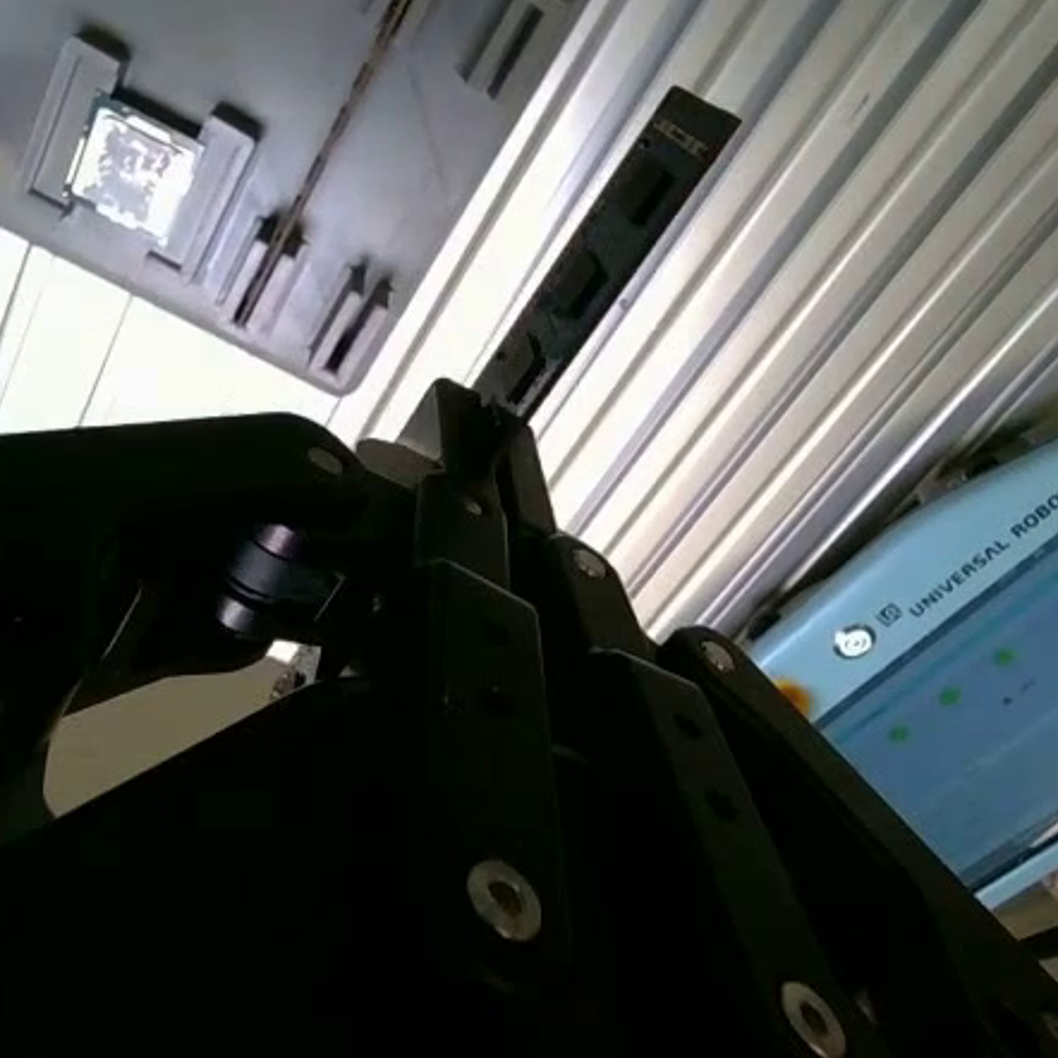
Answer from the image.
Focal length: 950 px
### Tell me the actual length of the ram located at <604, 257>. Give it in mm. No need to be exact.
52

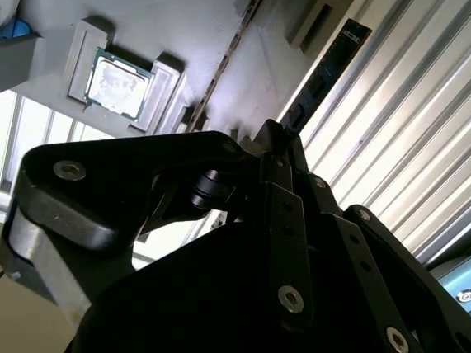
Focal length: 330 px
### Tell me the actual length of the thin dark stick located at <330, 68>. Give it in mm. No need to be exact.
54

